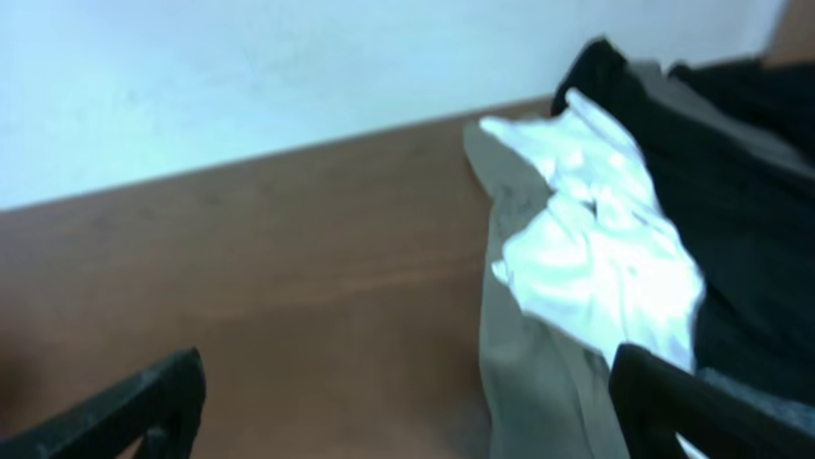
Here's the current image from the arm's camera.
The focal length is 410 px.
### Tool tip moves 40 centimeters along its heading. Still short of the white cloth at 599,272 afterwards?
no

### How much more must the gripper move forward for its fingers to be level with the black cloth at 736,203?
11.2 inches forward.

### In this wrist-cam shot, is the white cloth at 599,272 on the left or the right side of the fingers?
It's right for the white cloth at 599,272.

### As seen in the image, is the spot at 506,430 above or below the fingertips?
In the image, the spot at 506,430 is below the fingertips.

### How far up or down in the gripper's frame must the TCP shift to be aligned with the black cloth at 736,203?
It's 2.6 inches down in the gripper's frame.

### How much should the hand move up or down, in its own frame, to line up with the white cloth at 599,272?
It's 4.2 inches down in the gripper's frame.

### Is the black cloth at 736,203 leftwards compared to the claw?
no

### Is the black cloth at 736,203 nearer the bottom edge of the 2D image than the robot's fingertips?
No.

